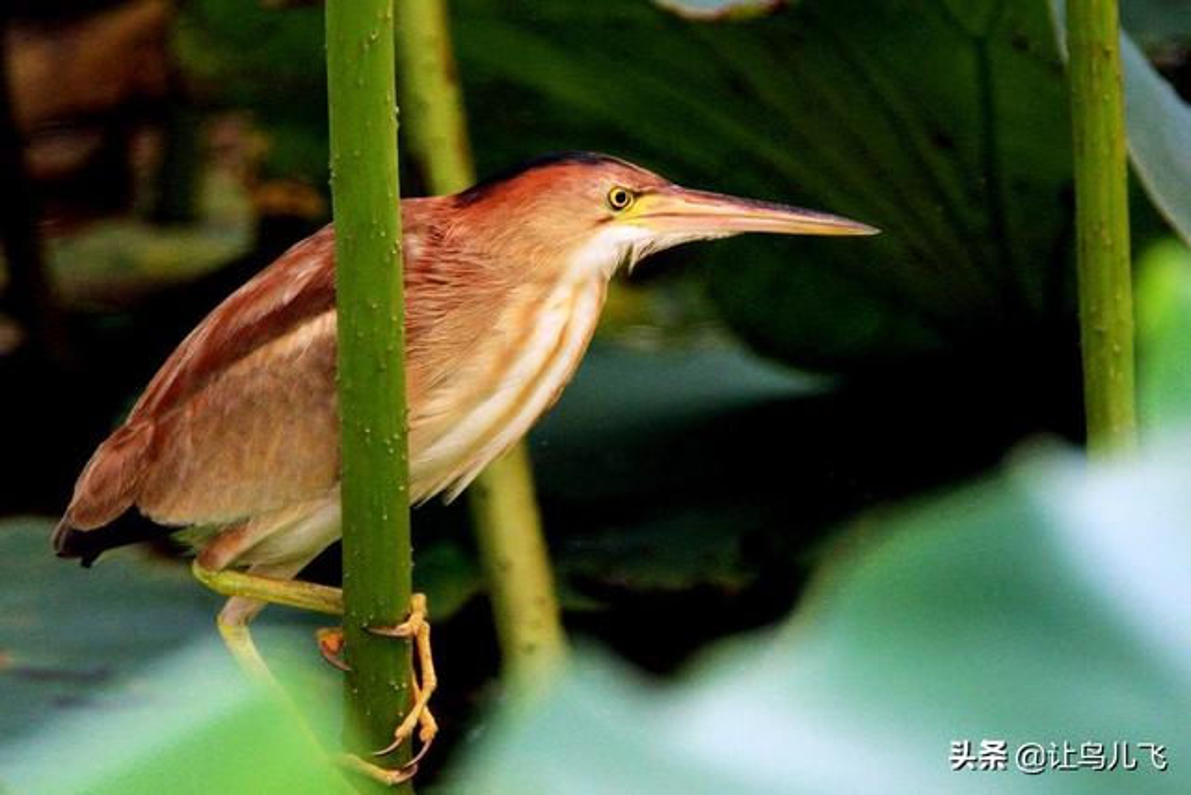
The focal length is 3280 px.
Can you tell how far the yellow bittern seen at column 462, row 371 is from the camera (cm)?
Somewhere near 96.2 cm.
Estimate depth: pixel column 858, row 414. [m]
I'd say 1.268 m.
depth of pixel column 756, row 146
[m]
1.143 m.
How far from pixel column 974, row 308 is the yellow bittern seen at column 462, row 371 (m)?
Approximately 0.283 m.
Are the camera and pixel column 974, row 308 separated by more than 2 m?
Nope
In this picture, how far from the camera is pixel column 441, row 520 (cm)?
Looks like 119.6 cm.
